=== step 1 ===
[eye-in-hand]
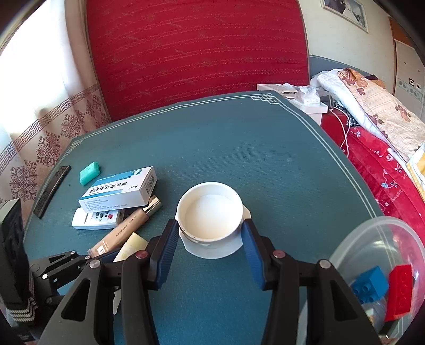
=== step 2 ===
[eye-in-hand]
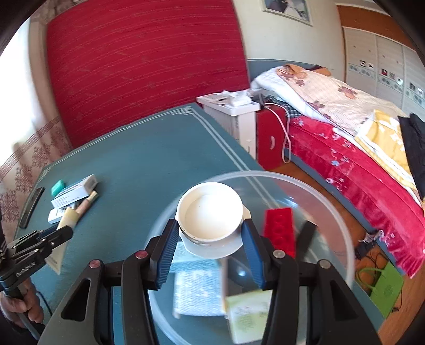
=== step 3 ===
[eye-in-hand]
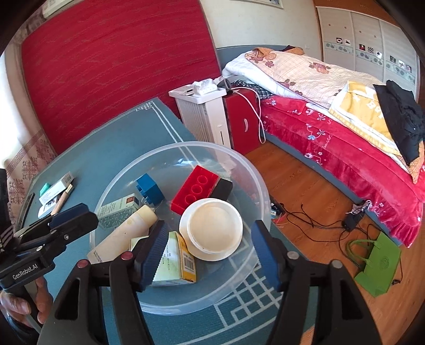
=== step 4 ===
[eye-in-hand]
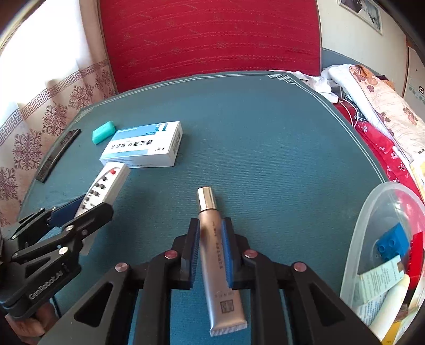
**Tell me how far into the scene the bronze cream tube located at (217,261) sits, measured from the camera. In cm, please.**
10.1 centimetres

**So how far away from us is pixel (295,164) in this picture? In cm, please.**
17.4 centimetres

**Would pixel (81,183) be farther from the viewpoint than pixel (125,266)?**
yes

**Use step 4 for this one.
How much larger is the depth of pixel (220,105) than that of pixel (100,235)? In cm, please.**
13.2 centimetres

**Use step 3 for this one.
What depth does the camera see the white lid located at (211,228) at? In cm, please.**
14.7 centimetres

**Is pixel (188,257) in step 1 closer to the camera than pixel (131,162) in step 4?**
yes

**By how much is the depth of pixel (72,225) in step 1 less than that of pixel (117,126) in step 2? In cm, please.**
89.8 centimetres

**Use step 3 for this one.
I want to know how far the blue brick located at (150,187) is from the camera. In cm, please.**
19.6 centimetres

